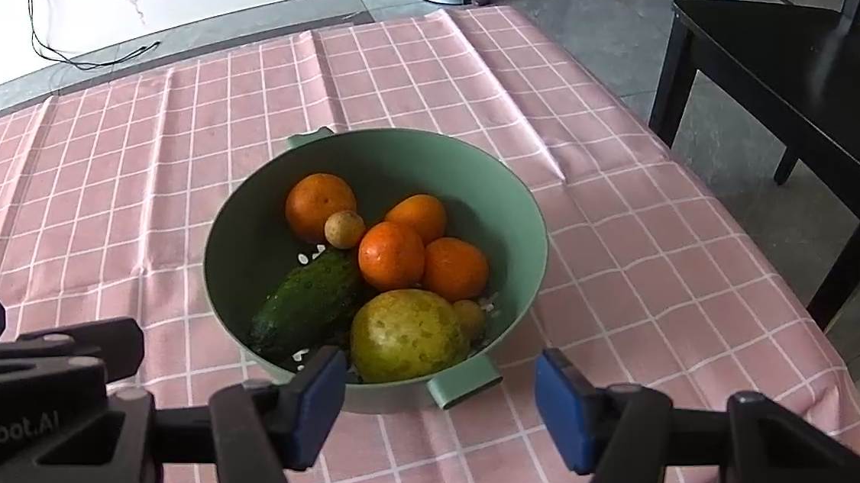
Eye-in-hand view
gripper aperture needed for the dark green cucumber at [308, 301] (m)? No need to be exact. Around 0.04 metres
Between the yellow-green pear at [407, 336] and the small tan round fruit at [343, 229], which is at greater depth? The small tan round fruit
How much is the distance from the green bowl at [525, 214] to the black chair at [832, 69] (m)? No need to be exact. Around 0.56 metres
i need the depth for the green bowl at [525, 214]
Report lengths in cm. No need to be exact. Around 35 centimetres
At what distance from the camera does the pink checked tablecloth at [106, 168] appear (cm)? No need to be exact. Around 50 centimetres
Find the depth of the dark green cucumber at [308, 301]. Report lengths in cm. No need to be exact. Around 31 centimetres
